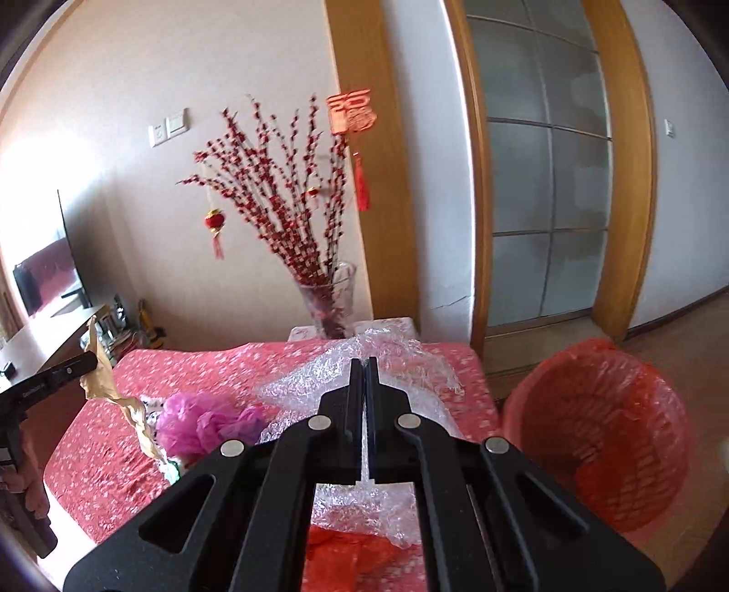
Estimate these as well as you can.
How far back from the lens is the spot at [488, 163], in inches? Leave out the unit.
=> 28.5
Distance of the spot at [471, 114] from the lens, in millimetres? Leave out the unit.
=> 655
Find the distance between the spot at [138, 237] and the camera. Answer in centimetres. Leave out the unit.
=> 84.1
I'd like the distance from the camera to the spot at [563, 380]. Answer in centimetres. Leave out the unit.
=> 30.0
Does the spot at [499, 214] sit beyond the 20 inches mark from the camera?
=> yes
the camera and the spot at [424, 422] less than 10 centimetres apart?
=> yes
